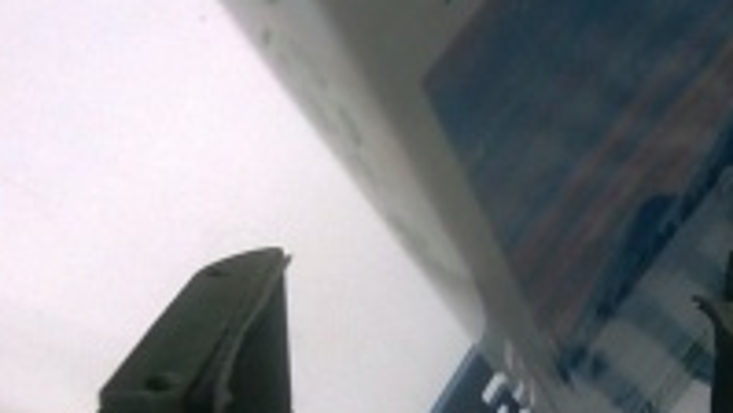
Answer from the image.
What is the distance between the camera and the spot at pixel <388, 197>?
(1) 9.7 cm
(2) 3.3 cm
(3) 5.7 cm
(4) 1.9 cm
1
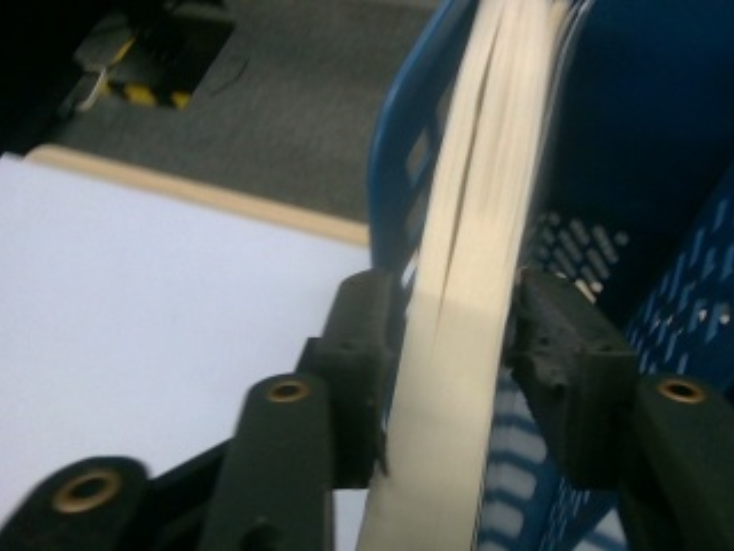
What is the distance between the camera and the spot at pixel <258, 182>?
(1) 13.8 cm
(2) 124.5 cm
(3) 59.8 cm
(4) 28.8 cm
2
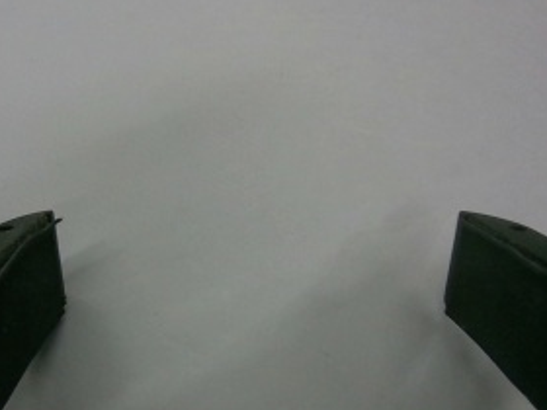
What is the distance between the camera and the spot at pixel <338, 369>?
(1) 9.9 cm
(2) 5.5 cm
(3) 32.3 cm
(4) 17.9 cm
1
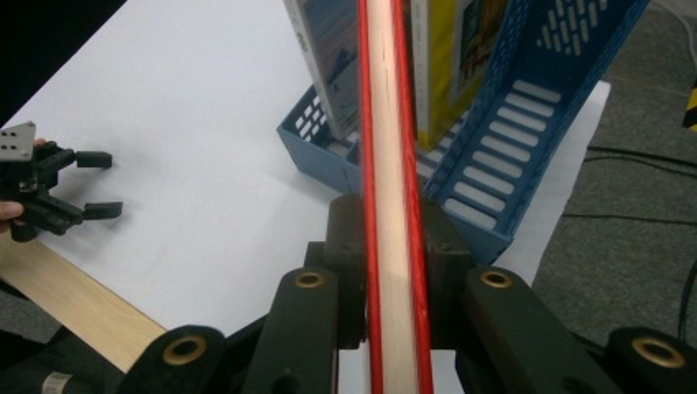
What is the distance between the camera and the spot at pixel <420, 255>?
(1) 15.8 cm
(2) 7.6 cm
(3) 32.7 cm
2
